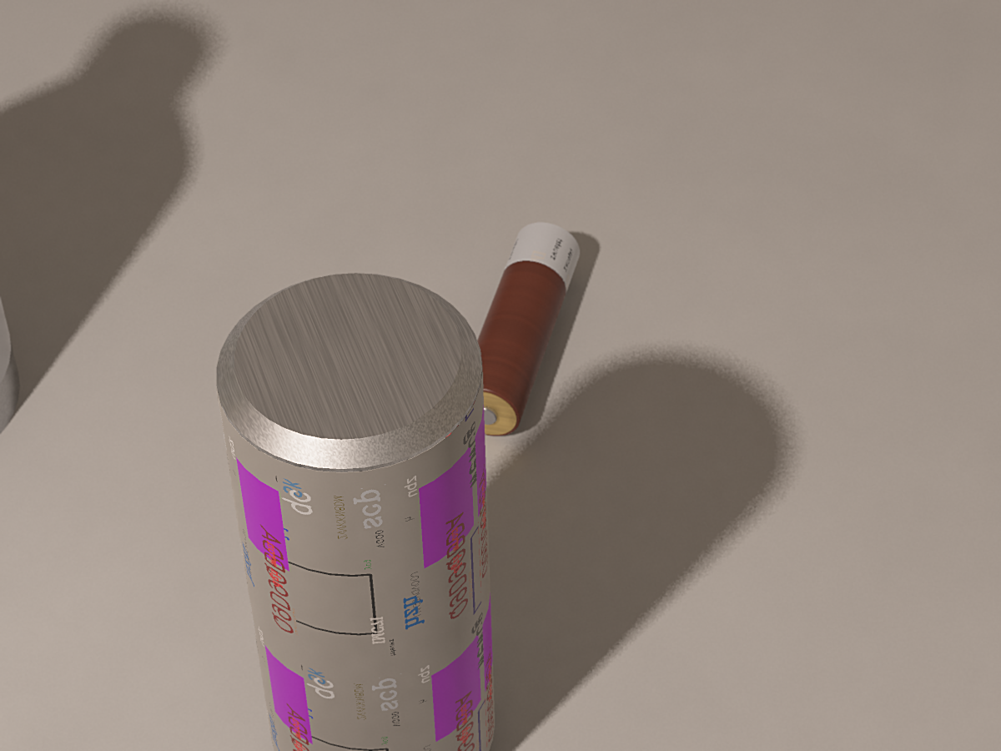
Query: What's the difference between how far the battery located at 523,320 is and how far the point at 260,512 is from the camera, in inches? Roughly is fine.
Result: 6in
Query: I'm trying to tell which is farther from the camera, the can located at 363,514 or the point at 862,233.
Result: The point at 862,233
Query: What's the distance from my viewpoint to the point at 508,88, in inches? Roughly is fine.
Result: 29in
